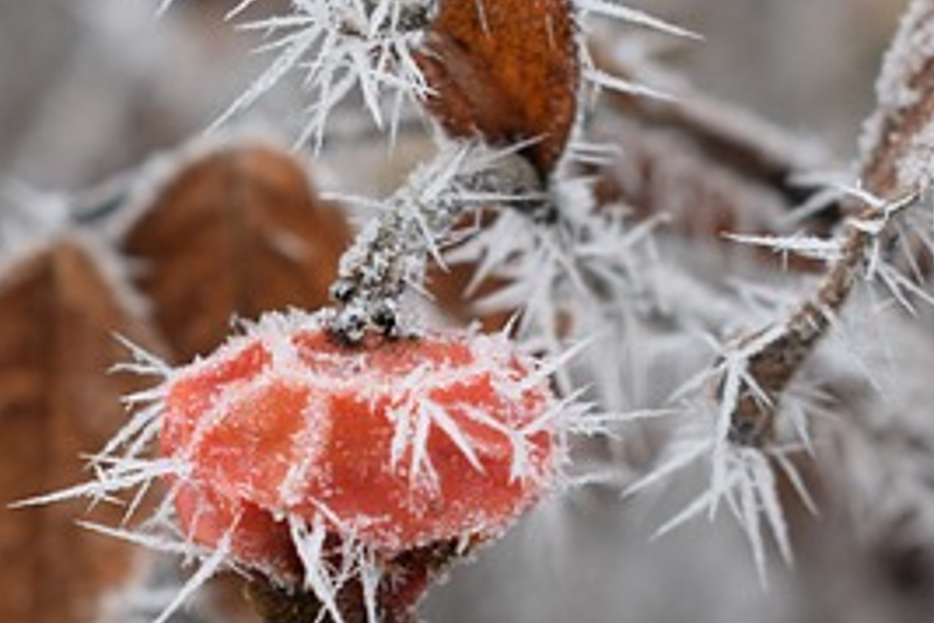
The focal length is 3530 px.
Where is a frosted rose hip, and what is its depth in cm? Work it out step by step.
Pixel: (355, 442)
Endpoints: (162, 453), (554, 432)
Size in the image = √((554 − 162)² + (453 − 432)²) = 393 px
Physical size ≈ 1.9 cm
Depth = focal length × physical size ÷ size in the image = 3530 × 1.9 ÷ 393 = 17.1 cm
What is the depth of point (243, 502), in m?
0.17
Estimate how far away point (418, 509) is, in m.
0.17
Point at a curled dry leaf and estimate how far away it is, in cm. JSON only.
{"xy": [19, 456], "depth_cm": 21.7}
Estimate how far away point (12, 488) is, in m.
0.22
